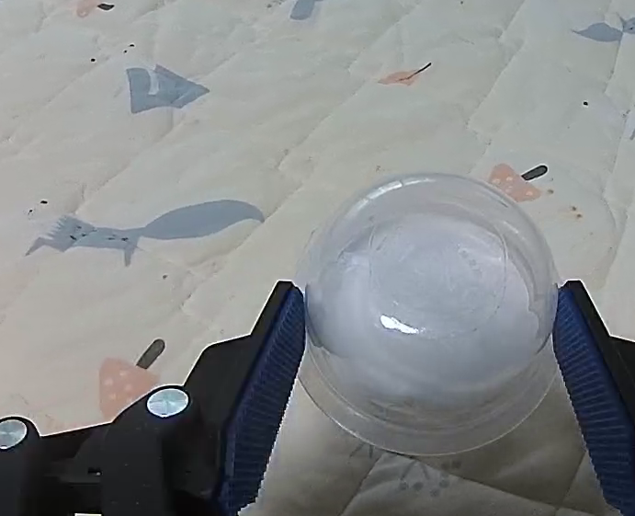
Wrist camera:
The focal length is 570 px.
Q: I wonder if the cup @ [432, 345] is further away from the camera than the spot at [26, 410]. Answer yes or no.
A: No.
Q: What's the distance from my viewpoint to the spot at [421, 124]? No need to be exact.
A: Around 26 centimeters.
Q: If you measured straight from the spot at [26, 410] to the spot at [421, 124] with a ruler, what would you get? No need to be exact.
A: Best guess: 22 centimeters.
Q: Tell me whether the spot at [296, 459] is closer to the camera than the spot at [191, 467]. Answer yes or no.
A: No.
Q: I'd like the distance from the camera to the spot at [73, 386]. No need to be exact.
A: Its depth is about 19 centimeters.
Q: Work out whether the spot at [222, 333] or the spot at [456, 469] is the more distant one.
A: That's the spot at [222, 333].
